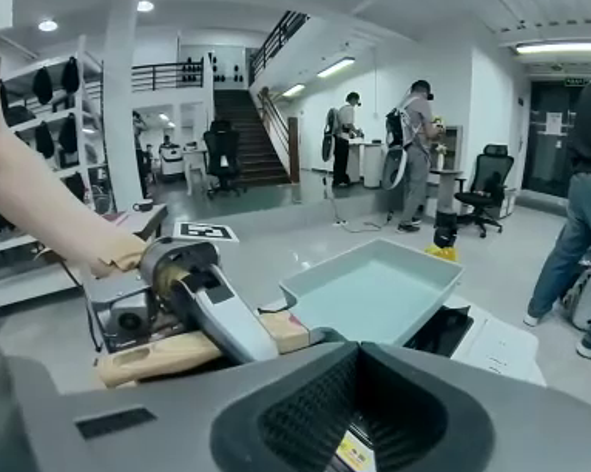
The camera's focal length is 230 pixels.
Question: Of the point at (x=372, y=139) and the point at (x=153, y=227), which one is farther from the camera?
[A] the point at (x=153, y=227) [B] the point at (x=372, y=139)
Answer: B

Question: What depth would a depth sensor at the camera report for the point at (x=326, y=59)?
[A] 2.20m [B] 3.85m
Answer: B

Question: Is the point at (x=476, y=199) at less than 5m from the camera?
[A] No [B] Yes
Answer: B

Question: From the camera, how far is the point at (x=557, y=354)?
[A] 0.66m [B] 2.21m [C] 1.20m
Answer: A

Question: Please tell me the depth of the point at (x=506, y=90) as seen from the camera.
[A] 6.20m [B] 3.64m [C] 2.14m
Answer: C

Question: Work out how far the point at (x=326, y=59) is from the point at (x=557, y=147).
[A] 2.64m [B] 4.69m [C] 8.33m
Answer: B

